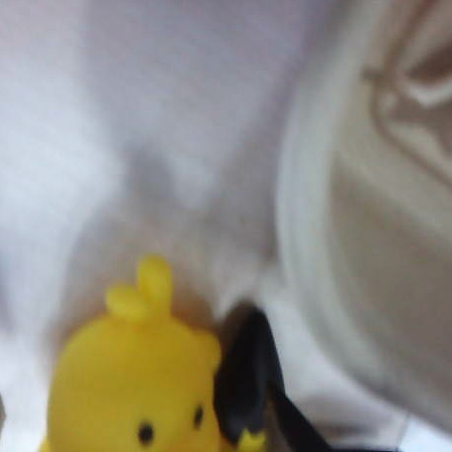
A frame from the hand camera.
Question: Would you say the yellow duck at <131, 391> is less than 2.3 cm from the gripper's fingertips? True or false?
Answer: True.

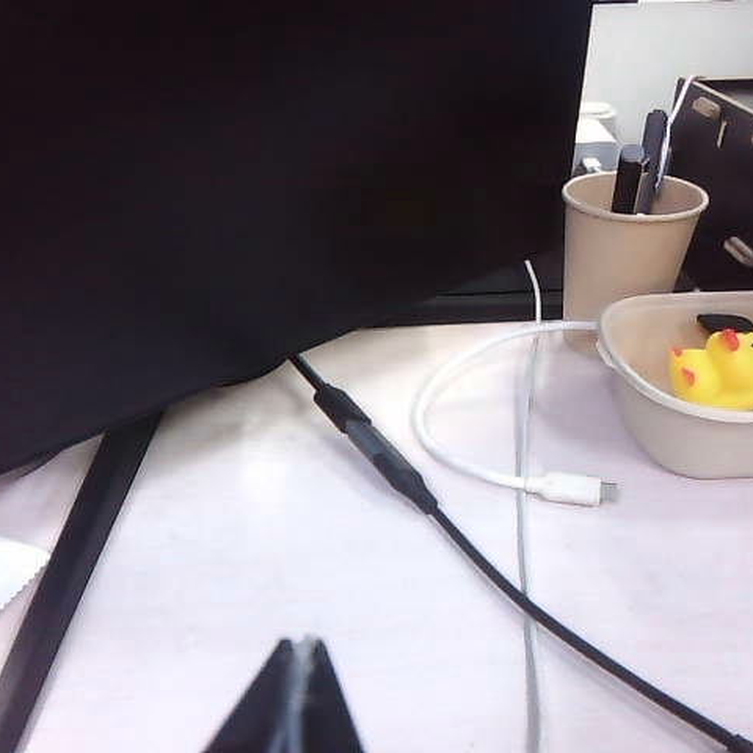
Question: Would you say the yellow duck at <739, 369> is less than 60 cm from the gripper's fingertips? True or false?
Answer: True.

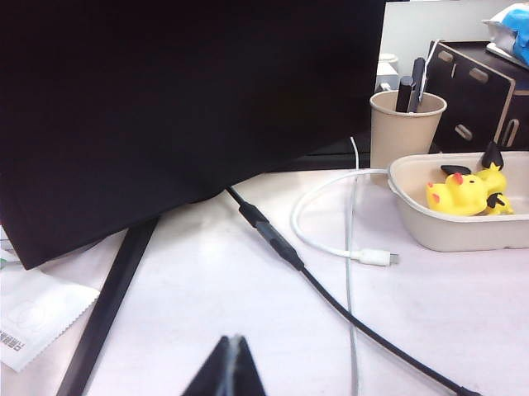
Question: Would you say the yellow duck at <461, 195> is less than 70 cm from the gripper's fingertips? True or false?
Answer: True.

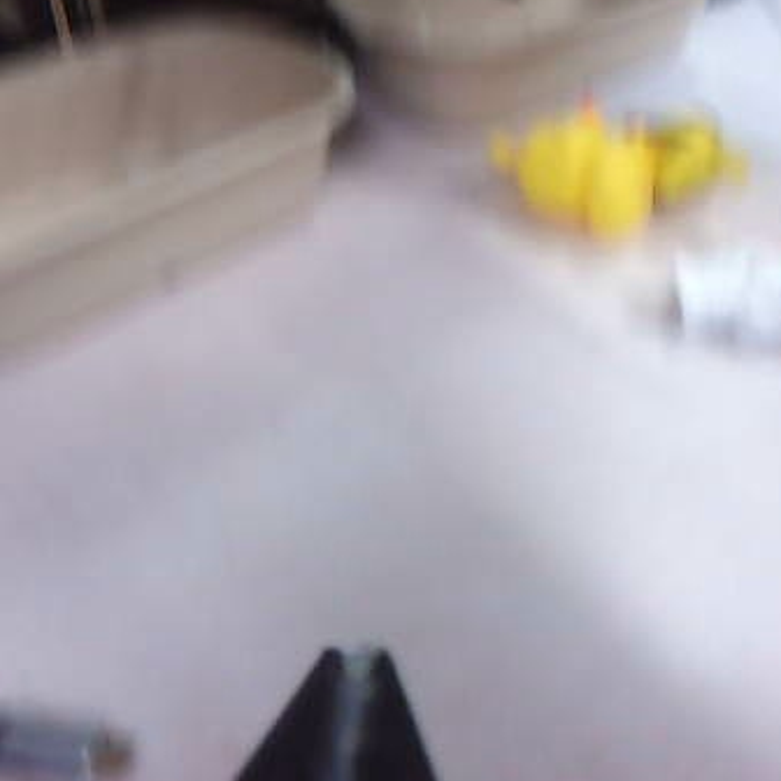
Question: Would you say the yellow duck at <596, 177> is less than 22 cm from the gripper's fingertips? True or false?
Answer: False.

